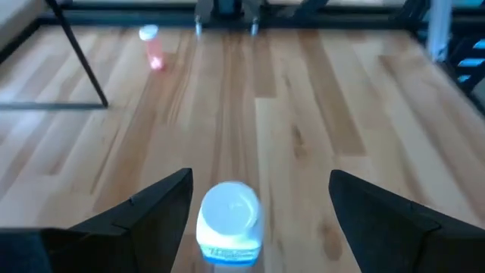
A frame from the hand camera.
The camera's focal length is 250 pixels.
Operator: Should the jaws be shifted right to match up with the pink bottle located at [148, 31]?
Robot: no
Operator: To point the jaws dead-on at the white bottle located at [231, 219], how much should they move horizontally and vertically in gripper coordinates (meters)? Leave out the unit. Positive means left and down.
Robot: [0.019, 0.048]
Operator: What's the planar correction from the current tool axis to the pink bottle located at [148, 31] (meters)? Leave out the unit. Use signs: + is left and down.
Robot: [0.149, -0.081]
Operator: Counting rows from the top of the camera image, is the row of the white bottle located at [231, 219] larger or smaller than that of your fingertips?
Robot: larger
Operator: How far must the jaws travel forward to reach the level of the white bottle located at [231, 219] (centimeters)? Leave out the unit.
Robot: 3.5
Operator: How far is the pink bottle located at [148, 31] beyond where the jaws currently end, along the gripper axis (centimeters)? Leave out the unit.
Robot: 28.7
